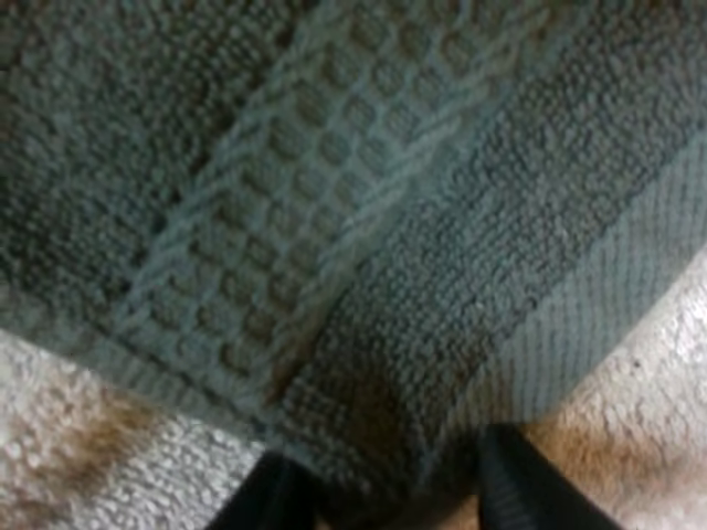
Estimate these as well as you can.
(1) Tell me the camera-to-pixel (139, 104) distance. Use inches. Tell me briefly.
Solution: The depth is 4.6 in.
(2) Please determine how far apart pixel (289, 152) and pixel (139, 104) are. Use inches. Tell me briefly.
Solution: Just about 1.1 in.
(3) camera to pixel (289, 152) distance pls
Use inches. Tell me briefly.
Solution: Somewhere near 4.9 in.
